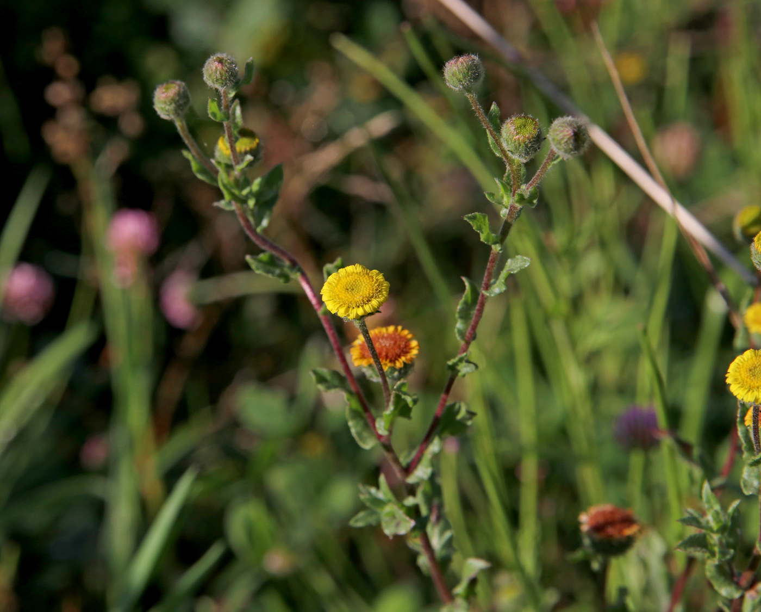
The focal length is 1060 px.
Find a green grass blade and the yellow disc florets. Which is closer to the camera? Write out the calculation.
Green grass blade: pixel (417, 108), depth ≈ 24.8 cm
Yellow disc florets: pixel (386, 348), depth ≈ 17.2 cm
Comparison: 17.2 < 24.8
Closer to the camera: yellow disc florets
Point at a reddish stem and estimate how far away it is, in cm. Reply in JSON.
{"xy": [461, 351], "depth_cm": 17.0}
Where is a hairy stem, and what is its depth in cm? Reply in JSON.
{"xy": [497, 141], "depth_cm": 16.1}
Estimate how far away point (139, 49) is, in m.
0.37
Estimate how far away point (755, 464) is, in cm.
15.7
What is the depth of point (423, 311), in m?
0.33
